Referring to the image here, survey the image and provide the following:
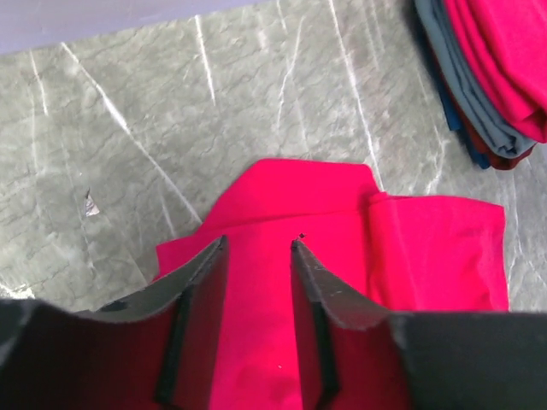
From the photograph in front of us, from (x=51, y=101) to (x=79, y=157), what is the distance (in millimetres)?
34

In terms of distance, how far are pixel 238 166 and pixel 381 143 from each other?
0.158 metres

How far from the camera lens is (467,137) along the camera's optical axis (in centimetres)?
39.9

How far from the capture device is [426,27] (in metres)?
0.351

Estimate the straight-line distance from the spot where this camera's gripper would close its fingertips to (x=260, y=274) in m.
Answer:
0.085

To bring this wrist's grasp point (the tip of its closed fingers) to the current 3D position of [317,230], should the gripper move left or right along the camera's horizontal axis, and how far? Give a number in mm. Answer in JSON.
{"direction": "right", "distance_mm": 41}

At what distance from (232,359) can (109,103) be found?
0.173 metres

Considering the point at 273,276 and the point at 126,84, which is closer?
the point at 126,84

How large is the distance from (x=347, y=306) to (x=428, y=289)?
0.279 m

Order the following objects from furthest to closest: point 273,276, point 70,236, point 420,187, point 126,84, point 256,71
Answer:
point 420,187 → point 256,71 → point 273,276 → point 126,84 → point 70,236

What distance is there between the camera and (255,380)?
0.211m

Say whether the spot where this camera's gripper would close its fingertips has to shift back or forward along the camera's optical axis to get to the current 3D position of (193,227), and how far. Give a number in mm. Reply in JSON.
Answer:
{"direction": "forward", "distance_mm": 66}

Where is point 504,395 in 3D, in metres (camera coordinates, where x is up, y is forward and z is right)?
(-0.016, 0.029, 0.020)

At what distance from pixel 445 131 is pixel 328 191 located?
20.9 cm

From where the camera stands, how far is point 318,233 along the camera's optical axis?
261 millimetres

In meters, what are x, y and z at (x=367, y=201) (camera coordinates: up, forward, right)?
(0.005, 0.293, 0.083)

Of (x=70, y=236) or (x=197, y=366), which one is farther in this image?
(x=70, y=236)

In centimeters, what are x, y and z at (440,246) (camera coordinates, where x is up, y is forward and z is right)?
(-4.0, 34.1, 17.2)

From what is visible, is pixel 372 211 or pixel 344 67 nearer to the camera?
pixel 372 211

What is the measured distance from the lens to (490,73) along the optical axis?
1.066 feet

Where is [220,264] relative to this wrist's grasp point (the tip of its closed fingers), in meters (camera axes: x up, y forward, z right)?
(-0.005, -0.019, -0.014)

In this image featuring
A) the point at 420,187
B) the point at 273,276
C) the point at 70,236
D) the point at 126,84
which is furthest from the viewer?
the point at 420,187

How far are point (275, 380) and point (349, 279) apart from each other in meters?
0.097

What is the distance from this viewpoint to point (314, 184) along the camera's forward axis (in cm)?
26.5

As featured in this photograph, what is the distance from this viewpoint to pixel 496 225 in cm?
39.9

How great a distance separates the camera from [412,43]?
14.84 inches

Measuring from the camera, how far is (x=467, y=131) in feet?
1.296
